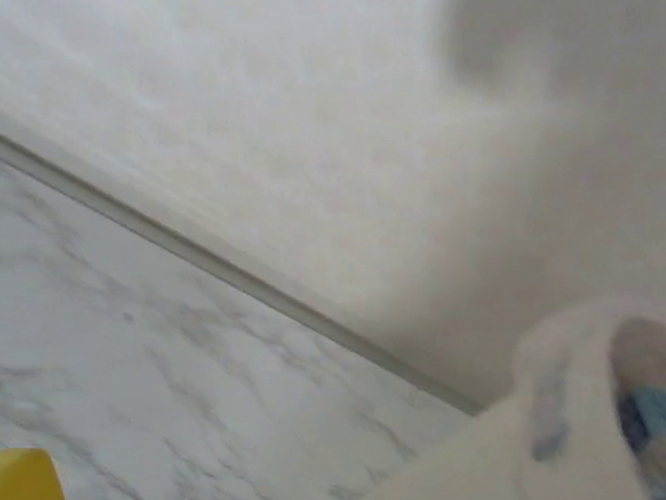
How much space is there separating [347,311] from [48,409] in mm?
332

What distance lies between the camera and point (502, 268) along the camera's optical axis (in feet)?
2.03

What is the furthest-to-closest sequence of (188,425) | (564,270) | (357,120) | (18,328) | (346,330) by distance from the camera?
(346,330) > (564,270) > (357,120) > (188,425) > (18,328)

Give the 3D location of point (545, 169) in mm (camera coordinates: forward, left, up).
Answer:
(537, -186, 70)

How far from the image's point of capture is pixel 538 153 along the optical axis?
528 millimetres

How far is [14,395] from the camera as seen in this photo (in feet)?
1.41

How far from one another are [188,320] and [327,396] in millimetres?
154

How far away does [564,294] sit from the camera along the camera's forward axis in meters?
0.63

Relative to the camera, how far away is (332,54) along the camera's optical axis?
49.2 centimetres

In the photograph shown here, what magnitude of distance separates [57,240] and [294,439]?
26.4cm

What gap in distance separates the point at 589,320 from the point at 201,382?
321 millimetres

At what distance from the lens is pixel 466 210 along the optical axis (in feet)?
1.89

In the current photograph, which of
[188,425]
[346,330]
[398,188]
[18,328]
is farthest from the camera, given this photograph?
[346,330]

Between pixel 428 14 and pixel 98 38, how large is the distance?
258 millimetres

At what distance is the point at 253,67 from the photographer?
50.6cm

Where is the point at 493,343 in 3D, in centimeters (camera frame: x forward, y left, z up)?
(69.3, -18.3, -10.6)

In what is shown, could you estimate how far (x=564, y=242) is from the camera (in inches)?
23.11

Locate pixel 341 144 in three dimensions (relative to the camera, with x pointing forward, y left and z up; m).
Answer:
(0.544, -0.008, 0.091)

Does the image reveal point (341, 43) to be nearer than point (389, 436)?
Yes

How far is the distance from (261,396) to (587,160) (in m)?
0.35

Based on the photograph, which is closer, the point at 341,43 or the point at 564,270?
the point at 341,43

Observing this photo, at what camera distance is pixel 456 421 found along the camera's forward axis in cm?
69.9

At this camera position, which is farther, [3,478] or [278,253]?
[278,253]
